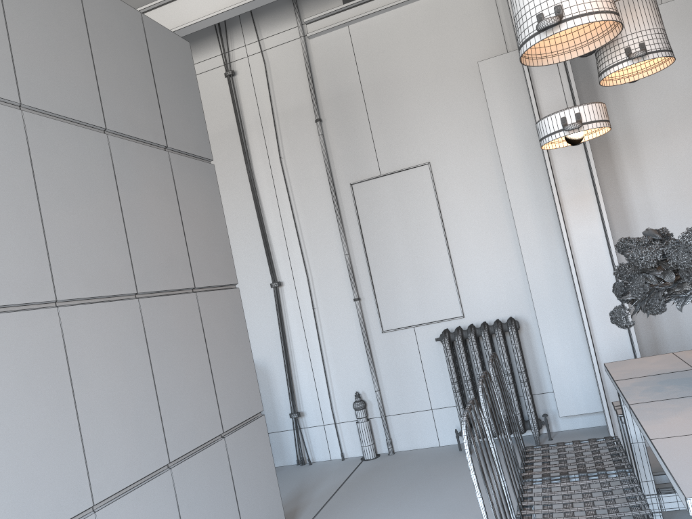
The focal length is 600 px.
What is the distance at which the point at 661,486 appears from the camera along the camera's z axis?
131 inches

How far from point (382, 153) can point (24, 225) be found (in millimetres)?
3354

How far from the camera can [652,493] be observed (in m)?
2.87

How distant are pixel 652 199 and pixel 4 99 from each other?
4.13m

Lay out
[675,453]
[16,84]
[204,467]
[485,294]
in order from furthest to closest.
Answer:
[485,294] → [204,467] → [16,84] → [675,453]

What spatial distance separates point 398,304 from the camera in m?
5.15

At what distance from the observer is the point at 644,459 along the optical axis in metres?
2.88

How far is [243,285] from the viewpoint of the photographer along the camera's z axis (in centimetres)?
560

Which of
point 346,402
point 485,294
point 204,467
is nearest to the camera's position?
point 204,467

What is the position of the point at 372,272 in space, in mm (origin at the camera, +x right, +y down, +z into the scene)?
(232, 112, 5213)

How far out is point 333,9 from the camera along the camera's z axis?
206 inches

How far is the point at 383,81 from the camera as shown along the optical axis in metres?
5.19

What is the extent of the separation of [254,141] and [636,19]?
363 cm

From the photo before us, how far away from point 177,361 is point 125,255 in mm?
610

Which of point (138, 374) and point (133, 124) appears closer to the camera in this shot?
point (138, 374)

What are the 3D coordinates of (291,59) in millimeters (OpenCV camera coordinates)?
(-494, -1812, 5447)

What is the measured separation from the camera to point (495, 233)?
16.1 feet

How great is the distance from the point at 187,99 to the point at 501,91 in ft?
7.99

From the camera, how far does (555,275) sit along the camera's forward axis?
181 inches

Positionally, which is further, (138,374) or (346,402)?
(346,402)

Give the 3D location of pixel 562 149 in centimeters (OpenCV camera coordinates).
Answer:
(150, -76, 416)

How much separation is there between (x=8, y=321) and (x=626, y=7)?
111 inches

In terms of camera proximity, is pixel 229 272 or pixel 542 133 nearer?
pixel 542 133
